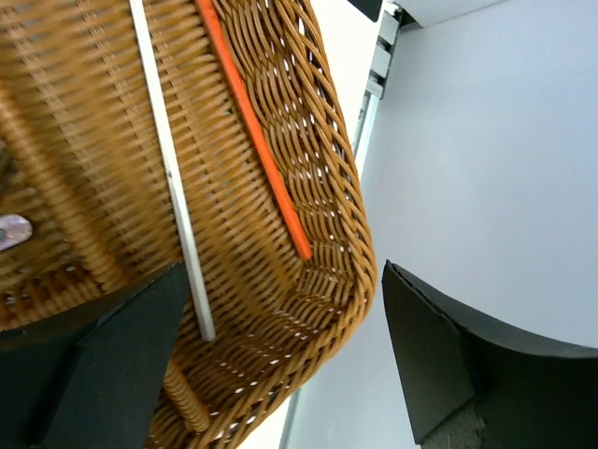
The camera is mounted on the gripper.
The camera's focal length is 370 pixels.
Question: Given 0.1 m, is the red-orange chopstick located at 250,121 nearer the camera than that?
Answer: no

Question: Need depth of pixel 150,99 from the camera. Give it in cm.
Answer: 18

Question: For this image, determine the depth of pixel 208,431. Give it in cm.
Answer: 17

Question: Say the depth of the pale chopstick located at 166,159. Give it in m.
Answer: 0.18

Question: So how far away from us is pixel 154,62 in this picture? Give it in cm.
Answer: 17

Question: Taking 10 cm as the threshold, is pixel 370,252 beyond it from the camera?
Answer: yes

